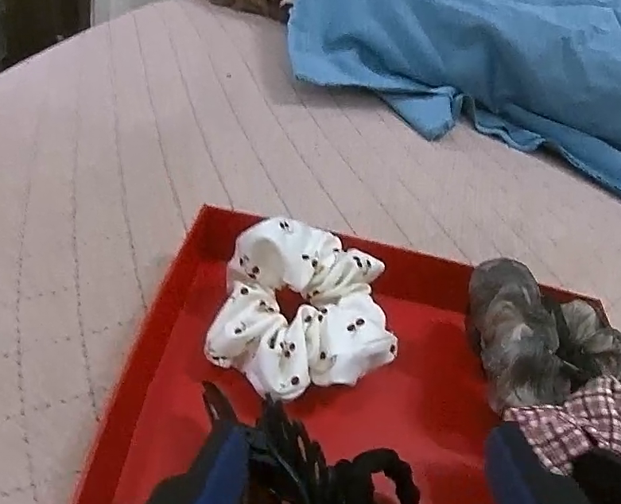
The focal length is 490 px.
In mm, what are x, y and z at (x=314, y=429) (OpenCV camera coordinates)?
(1, 76, 200)

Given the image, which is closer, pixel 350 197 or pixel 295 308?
pixel 295 308

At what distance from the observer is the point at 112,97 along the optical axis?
1.380 ft

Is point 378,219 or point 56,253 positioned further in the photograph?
point 378,219

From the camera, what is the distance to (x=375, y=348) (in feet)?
0.66

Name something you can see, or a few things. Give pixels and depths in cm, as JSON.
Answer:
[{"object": "red tray", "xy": [118, 432], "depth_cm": 16.3}]

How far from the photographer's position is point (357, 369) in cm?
19.7

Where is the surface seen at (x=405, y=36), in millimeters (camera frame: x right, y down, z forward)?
(98, -239, 494)

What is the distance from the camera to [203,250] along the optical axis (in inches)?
10.18

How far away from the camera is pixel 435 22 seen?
48.5 centimetres

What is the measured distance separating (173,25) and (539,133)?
18.57 inches

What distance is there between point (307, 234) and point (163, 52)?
392mm

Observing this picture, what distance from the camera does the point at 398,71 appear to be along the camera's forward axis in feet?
1.67

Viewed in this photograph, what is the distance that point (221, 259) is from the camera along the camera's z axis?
10.44 inches

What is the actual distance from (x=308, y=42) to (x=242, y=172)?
0.22m

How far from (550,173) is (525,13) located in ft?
0.62

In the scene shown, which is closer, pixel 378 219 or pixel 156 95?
pixel 378 219

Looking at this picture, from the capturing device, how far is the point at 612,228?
0.41 metres
